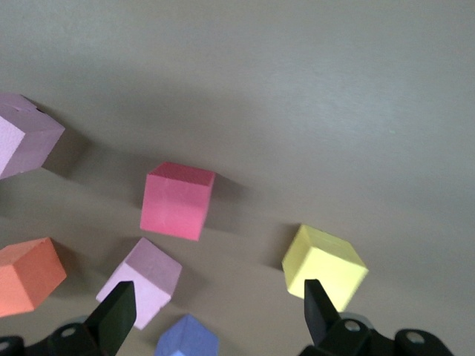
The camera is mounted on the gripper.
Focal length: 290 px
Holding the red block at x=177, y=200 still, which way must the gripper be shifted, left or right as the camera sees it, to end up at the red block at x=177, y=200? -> left
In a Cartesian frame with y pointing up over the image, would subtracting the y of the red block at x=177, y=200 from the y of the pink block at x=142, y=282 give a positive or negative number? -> negative
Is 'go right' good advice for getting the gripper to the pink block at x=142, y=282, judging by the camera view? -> no
